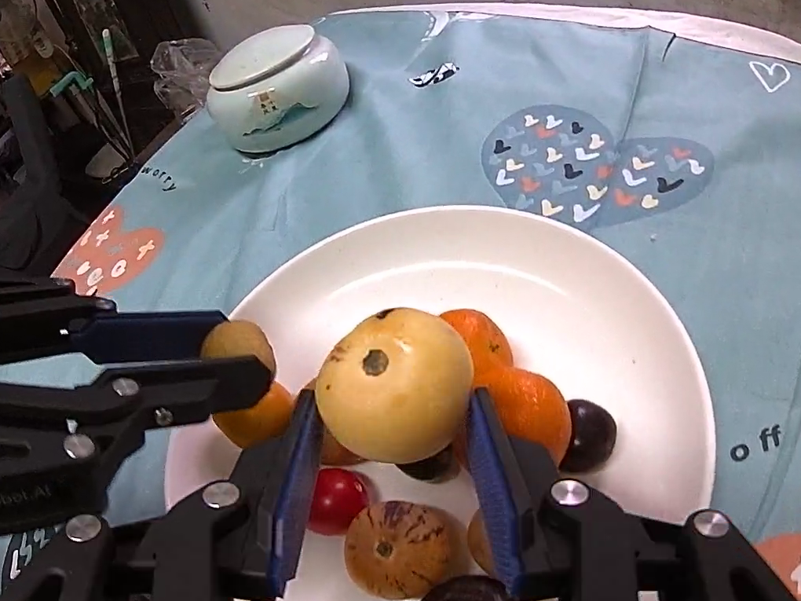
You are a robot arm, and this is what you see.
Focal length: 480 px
**Is the yellow fruit at x=396, y=382 small enough across to fit between gripper fingers set to 2 centimeters? Return a boolean.**
False

**would the yellow fruit at x=396, y=382 travel farther from the camera or closer to it on its way to the red tomato at x=340, y=496?**
Farther

**Take the yellow fruit at x=396, y=382 as the reference point: in the frame, is the red tomato at x=340, y=496 up or down from it?**
Down

